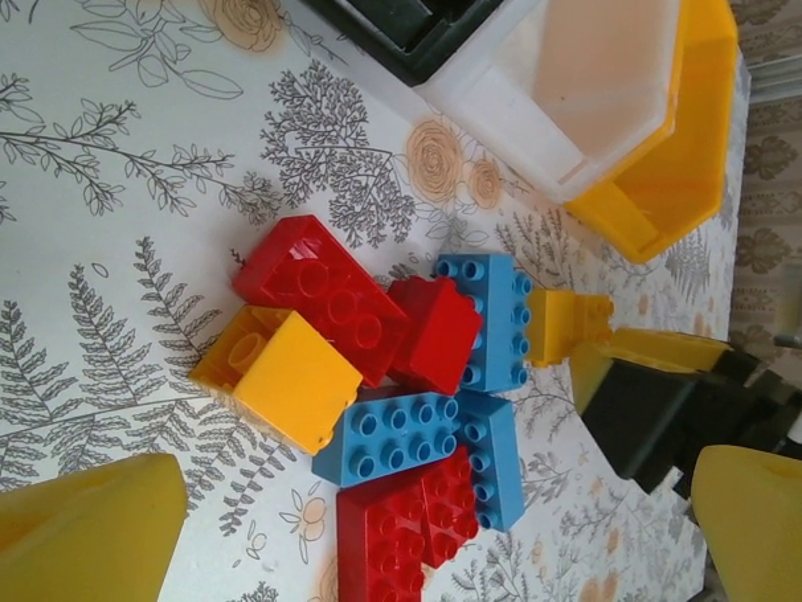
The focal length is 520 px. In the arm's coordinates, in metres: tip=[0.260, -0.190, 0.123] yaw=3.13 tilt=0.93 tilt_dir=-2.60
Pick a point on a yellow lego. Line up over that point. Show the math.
Yellow lego: pixel (271, 367)
Going straight down, the gripper lands at: (207, 399)
Error right in the picture ≈ 0.014 m
Error up in the picture ≈ 0.009 m
Picture right, in the arm's axes = (cos(yaw), sin(yaw)) = (cos(3.13), sin(3.13)) = (-1.000, 0.012)
Picture up, in the arm's axes = (-sin(yaw), cos(yaw)) = (-0.012, -1.000)
Move = error right * picture right + error up * picture up = 0.014 * (-1.000, 0.012) + 0.009 * (-0.012, -1.000) = (-0.014, -0.009) m
Target = tip + move = (0.260, -0.190) + (-0.014, -0.009) = (0.246, -0.199) m
Distance to move = sqrt((-0.014)^2 + (-0.009)^2) = 0.017 m
Already lined up (within 0.02 m)? 0.017 < 0.02, so yes
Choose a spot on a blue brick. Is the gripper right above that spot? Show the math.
Blue brick: pixel (486, 277)
Going straight down, the gripper lands at: (207, 399)
Error right in the picture ≈ 0.123 m
Error up in the picture ≈ 0.035 m
Picture right, in the arm's axes = (cos(yaw), sin(yaw)) = (cos(3.13), sin(3.13)) = (-1.000, 0.012)
Picture up, in the arm's axes = (-sin(yaw), cos(yaw)) = (-0.012, -1.000)
Move = error right * picture right + error up * picture up = 0.123 * (-1.000, 0.012) + 0.035 * (-0.012, -1.000) = (-0.123, -0.034) m
Target = tip + move = (0.260, -0.190) + (-0.123, -0.034) = (0.137, -0.224) m
Distance to move = sqrt((-0.123)^2 + (-0.034)^2) = 0.128 m
Lined up (within 0.02 m)? 0.128 >= 0.02, so no
